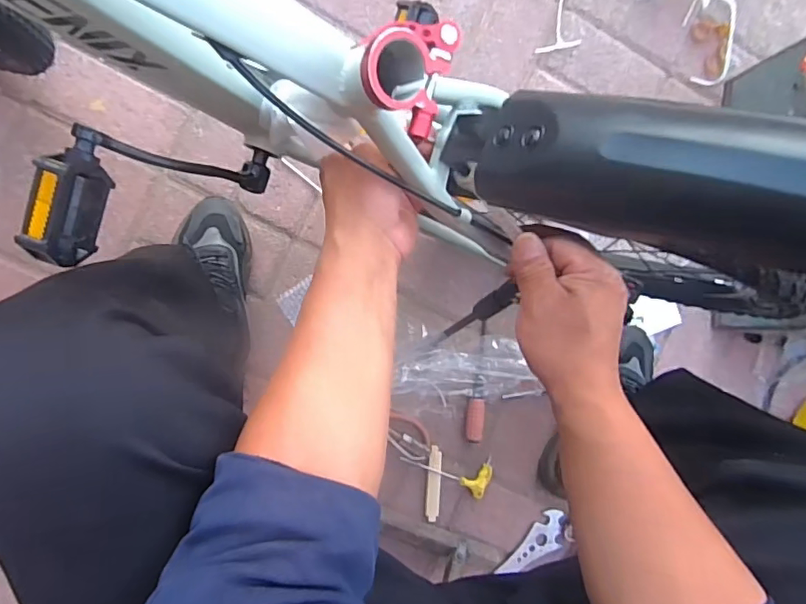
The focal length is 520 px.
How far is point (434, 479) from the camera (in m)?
0.80
